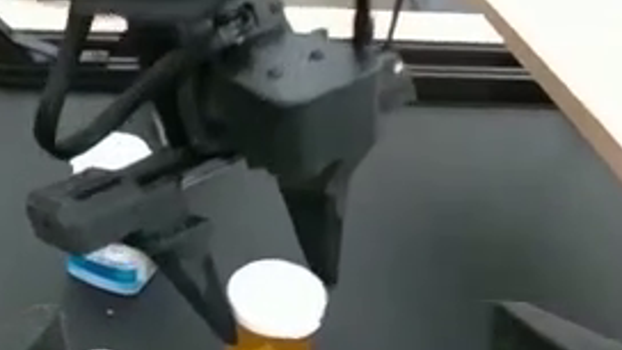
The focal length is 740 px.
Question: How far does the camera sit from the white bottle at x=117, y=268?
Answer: ~41.5 centimeters.

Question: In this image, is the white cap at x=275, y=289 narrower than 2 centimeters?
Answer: Nope.

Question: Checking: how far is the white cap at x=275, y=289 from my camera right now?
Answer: ~34.5 centimeters.

